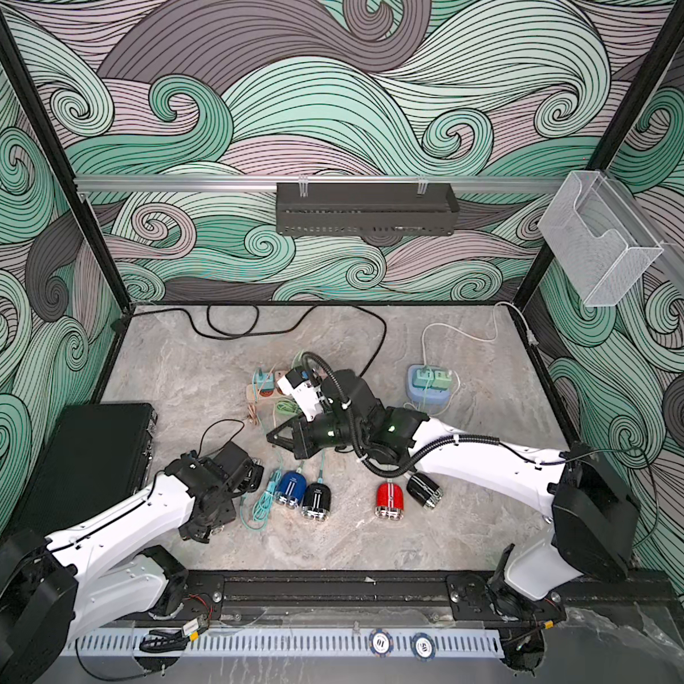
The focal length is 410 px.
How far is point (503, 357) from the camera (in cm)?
111.4
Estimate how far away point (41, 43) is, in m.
0.771
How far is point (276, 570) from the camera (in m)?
0.787
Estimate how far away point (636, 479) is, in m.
0.848
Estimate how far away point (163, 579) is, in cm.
62.7
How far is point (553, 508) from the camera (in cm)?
44.9
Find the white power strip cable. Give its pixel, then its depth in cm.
(533, 340), 118.9 cm
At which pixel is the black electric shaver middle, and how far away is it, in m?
(317, 501), 0.835 m
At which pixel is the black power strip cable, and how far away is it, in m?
(235, 321), 1.203 m
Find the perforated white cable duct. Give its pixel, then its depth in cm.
(346, 642), 71.3 cm
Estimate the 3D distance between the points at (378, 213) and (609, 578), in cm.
77.0
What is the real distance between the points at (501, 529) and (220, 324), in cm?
84.3
